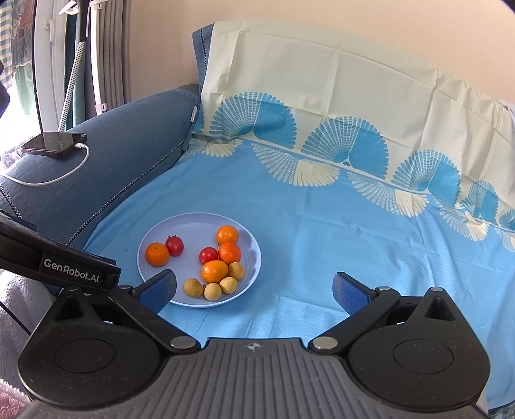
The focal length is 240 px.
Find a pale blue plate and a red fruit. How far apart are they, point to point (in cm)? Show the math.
Pale blue plate: at (190, 222), depth ≈ 42.7 cm
Red fruit: at (174, 245), depth ≈ 36.7 cm
Difference in the image plane ≈ 3.6 cm
Depth difference = 42.7 − 36.7 = 6.0 cm
Total distance = √(difference in the image plane² + depth difference²) = √(3.6² + 6.0²) = 7.0 cm
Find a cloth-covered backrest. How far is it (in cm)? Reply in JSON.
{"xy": [322, 97], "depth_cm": 60.6}
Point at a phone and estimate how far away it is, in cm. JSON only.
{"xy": [53, 143], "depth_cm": 30.6}
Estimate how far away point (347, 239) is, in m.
0.46
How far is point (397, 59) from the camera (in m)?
0.50
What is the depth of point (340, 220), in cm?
50.3
